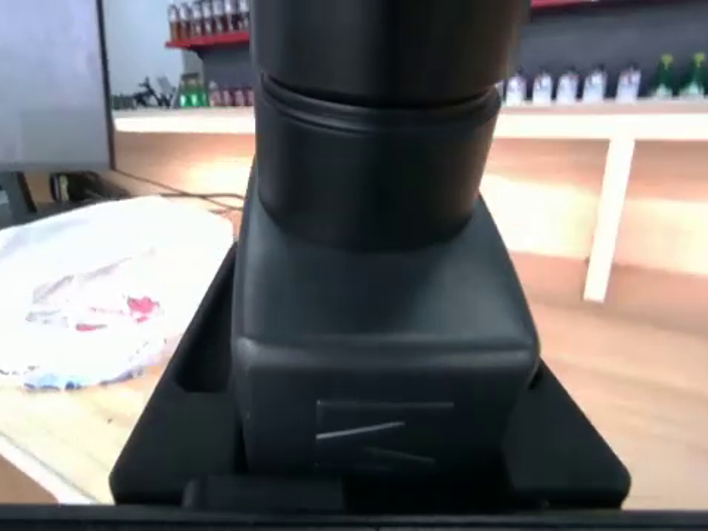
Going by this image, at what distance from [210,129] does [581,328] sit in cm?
49.6

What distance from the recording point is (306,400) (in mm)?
62

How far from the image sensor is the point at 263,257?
0.224 feet

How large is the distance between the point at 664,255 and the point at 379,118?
0.566 metres

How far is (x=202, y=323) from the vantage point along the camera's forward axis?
0.290ft

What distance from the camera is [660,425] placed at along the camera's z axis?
1.128 feet

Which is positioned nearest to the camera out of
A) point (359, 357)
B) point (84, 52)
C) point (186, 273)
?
point (359, 357)

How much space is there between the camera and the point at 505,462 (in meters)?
0.072

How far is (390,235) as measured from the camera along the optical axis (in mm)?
69

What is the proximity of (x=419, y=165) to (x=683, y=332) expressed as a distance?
48.5 centimetres

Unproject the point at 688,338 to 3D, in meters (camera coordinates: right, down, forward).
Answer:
(0.286, 0.063, 0.443)

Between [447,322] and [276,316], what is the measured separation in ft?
0.071

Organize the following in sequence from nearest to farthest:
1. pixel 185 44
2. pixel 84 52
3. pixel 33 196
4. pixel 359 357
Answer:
pixel 359 357 < pixel 84 52 < pixel 33 196 < pixel 185 44

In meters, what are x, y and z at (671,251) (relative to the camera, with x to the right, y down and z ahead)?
(0.323, -0.014, 0.525)

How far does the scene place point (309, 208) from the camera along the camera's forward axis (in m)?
0.068

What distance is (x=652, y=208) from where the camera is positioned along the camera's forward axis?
518 millimetres

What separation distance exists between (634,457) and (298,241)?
0.329 metres

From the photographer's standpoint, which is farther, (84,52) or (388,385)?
(84,52)

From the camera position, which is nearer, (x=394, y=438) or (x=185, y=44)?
(x=394, y=438)

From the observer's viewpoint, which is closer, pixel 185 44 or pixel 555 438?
pixel 555 438

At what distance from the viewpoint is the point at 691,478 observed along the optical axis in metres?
0.303

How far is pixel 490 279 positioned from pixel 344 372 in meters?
0.025

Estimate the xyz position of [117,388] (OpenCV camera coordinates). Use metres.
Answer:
(-0.195, 0.102, 0.382)
